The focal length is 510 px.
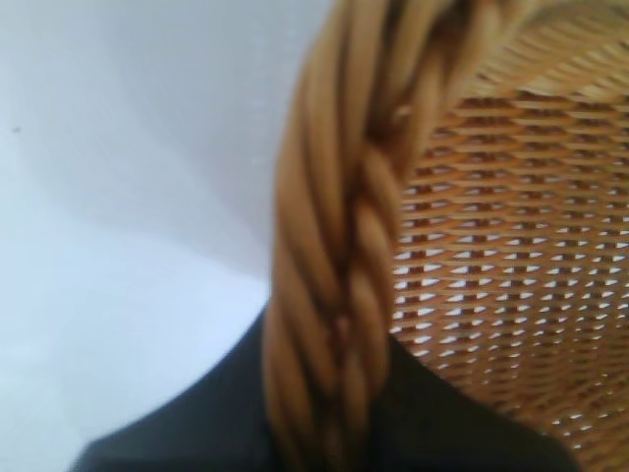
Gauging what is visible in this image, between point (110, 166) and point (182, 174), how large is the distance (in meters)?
0.026

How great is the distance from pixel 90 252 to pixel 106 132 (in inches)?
1.91

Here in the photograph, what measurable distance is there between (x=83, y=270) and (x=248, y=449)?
0.168 metres

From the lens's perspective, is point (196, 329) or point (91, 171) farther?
point (196, 329)

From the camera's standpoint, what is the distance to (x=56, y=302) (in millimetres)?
203

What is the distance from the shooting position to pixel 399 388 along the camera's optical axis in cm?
7.6

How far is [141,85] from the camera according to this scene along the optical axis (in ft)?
0.595

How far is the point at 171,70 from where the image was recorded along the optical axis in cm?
18.3

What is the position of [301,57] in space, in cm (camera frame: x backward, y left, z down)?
(-19.6, 0.8, -6.4)

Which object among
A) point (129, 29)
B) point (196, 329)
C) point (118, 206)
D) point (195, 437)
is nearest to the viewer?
point (195, 437)

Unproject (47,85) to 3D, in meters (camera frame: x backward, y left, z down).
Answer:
(-0.172, 0.092, -0.046)

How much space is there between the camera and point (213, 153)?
20.0 centimetres

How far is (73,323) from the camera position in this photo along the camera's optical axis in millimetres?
209

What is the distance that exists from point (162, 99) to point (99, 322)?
0.316 ft

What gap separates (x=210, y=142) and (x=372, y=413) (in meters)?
0.149

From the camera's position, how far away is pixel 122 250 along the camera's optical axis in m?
0.203

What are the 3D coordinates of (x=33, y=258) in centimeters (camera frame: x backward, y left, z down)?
(-19.3, 10.8, 1.3)

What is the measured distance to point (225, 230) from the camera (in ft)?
0.705

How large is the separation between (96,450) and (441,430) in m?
0.040

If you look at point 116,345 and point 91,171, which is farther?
point 116,345

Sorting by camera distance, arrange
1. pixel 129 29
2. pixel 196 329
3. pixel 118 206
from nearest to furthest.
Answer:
1. pixel 129 29
2. pixel 118 206
3. pixel 196 329

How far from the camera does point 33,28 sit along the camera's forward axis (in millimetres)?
164

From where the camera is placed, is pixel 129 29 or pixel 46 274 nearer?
pixel 129 29
